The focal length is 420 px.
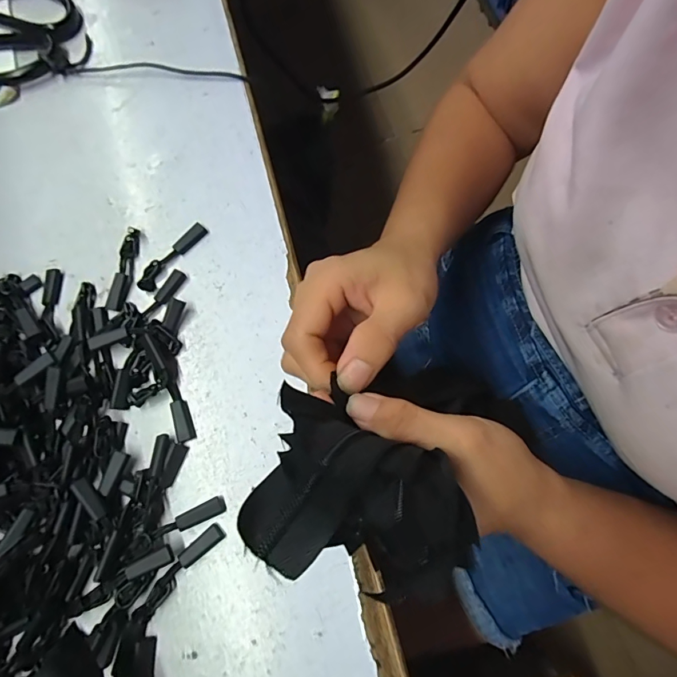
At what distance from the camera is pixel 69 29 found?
0.323 meters

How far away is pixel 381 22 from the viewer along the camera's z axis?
4.859 feet

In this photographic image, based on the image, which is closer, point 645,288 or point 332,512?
point 332,512

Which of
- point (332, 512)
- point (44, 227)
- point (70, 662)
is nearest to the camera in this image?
point (332, 512)

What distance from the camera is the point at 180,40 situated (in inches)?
12.73

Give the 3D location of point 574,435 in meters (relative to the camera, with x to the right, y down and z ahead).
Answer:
(0.162, 0.067, 0.291)

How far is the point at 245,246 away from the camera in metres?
0.277

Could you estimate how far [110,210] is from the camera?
0.286m

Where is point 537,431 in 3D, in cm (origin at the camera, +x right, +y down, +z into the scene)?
(14.5, 6.8, 30.8)

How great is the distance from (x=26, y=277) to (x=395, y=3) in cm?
169.7

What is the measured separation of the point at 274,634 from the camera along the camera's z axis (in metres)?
0.214

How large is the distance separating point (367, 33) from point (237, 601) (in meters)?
1.745

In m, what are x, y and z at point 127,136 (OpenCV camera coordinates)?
(-0.150, -0.144, 0.302)

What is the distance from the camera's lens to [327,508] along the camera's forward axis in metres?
0.121

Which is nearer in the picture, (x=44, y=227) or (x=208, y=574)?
(x=208, y=574)

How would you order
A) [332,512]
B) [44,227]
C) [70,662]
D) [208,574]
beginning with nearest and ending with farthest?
[332,512]
[70,662]
[208,574]
[44,227]

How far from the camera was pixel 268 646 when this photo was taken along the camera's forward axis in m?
0.213

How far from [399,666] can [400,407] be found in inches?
5.36

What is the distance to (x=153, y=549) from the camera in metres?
0.218

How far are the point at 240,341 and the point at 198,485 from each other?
3.36 inches

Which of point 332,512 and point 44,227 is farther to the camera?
point 44,227

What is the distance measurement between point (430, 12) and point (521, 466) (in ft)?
5.734

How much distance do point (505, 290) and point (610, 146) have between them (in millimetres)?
137
